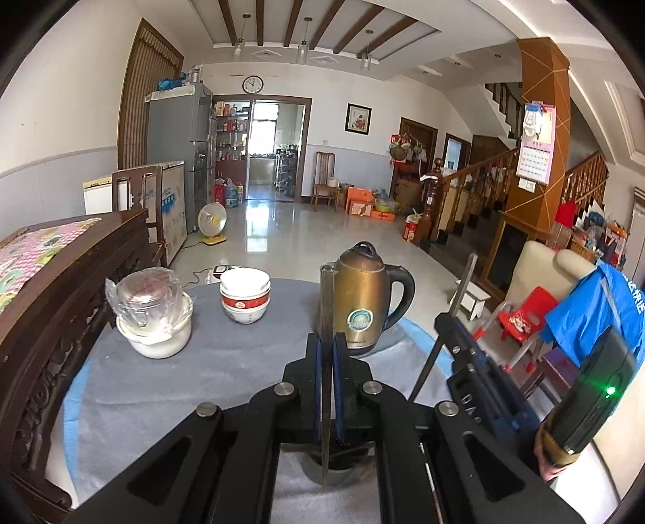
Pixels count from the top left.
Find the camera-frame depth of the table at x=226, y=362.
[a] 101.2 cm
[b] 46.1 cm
[b] 46.1 cm
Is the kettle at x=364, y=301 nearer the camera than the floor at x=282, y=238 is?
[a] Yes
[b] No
[a] Yes
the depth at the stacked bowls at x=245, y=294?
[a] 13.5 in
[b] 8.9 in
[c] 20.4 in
[c] 20.4 in
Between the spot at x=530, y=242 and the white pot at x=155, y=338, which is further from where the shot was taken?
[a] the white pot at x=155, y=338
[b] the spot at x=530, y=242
[b] the spot at x=530, y=242
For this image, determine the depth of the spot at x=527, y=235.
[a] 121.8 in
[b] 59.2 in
[b] 59.2 in
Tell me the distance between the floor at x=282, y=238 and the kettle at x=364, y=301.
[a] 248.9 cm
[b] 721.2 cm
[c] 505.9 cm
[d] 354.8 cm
[a] 248.9 cm
